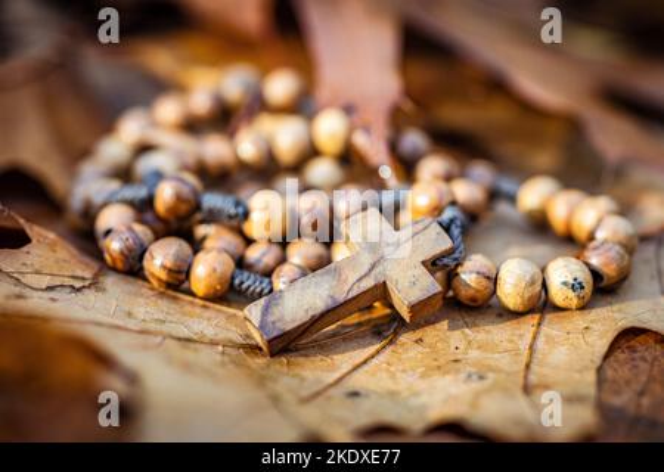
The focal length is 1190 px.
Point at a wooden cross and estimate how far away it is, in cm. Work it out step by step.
Location: (356, 280)
Opposite edges: (251, 331), (447, 238)
Size in the image = √((447 − 251)² + (331 − 238)²) = 217 px
True size ≈ 3.2 cm
Depth = focal length × true size ÷ size in the image = 1190 × 3.2 ÷ 217 = 17.5 cm
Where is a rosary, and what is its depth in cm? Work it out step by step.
Location: (313, 272)
Opposite edges: (78, 174), (627, 263)
Size in the image = √((627 − 78)² + (263 − 174)²) = 556 px
True size ≈ 9.0 cm
Depth = focal length × true size ÷ size in the image = 1190 × 9.0 ÷ 556 = 19.3 cm
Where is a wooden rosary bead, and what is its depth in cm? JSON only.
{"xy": [474, 280], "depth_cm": 18.0}
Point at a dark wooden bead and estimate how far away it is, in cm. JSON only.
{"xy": [167, 261], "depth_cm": 18.0}
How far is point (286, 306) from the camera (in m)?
0.17
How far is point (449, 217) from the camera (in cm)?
18.8
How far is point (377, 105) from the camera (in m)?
0.22
